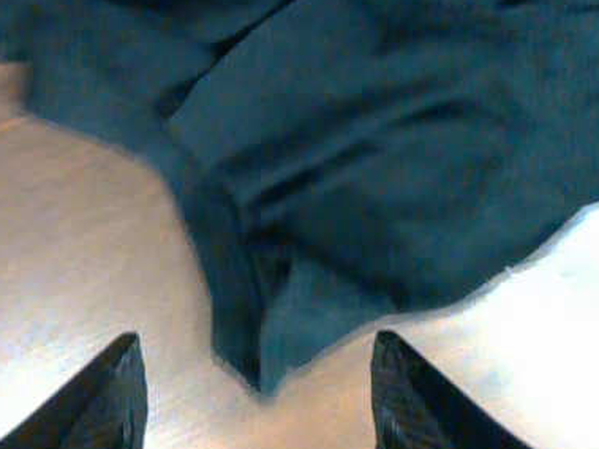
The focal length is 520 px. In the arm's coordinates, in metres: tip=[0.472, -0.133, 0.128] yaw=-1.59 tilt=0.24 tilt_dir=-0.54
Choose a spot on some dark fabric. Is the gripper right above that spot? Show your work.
Dark fabric: at (395, 67)
Where the gripper would land: (223, 186)
Gap right in the image ≈ 0.067 m
Gap up in the image ≈ 0.049 m
Image right, in the arm's axes = (cos(yaw), sin(yaw)) = (cos(-1.59), sin(-1.59)) = (-0.019, -1.000)
Image up, in the arm's axes = (-sin(yaw), cos(yaw)) = (1.000, -0.019)
Move = gap right * image right + gap up * image up = 0.067 * (-0.019, -1.000) + 0.049 * (1.000, -0.019) = (0.048, -0.068) m
Target = tip + move = (0.472, -0.133) + (0.048, -0.068) = (0.520, -0.201) m
Distance to move = sqrt(0.048^2 + (-0.068)^2) = 0.083 m
Lined up (within 0.02 m)? 0.083 >= 0.02, so no
